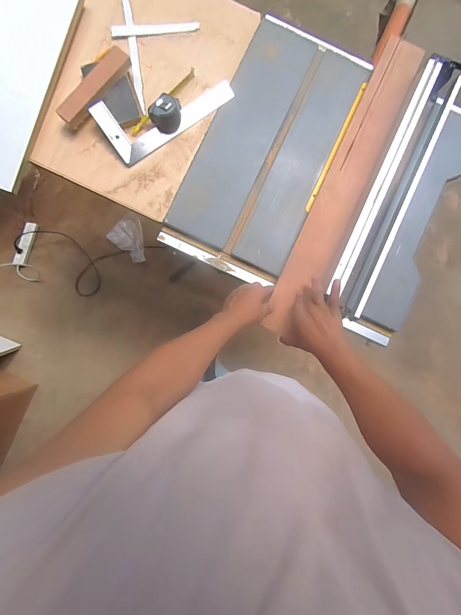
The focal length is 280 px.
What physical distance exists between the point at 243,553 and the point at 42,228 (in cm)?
172.9

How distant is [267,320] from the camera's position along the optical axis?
61.7 centimetres

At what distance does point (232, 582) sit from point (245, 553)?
0.057 ft

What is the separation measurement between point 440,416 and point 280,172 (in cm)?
166.8

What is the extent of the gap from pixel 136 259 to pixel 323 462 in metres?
1.395

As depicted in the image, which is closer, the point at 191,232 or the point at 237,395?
the point at 237,395

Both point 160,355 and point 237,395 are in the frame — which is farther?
point 160,355

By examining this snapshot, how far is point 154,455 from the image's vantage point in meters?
0.220

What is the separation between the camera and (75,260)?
143.8 cm

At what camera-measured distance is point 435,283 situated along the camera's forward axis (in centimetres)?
157.7

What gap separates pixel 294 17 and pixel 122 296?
6.155 feet

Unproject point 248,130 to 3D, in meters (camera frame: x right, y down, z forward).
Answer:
(0.042, -0.421, 0.656)

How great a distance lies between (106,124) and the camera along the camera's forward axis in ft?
2.015

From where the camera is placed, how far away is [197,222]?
0.653 metres

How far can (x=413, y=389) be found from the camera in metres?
1.590

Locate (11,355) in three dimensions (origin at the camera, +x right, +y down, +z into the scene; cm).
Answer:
(-102.9, 22.7, 129.6)

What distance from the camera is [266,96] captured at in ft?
2.159

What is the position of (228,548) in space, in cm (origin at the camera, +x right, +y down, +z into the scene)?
(-0.1, 14.7, 16.8)

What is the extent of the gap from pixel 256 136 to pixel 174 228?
0.974 feet

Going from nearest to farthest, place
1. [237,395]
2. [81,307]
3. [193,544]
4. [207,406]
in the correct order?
1. [193,544]
2. [207,406]
3. [237,395]
4. [81,307]

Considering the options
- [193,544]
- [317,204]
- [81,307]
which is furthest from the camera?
[81,307]

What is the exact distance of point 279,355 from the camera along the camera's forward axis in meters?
1.484

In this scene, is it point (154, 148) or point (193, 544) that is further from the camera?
point (154, 148)
